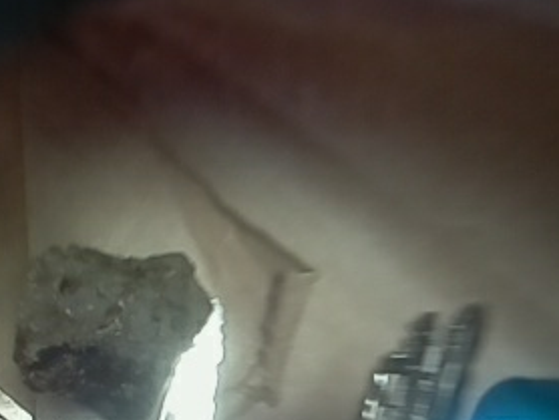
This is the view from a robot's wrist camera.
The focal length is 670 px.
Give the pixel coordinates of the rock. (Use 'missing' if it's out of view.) <107, 322>
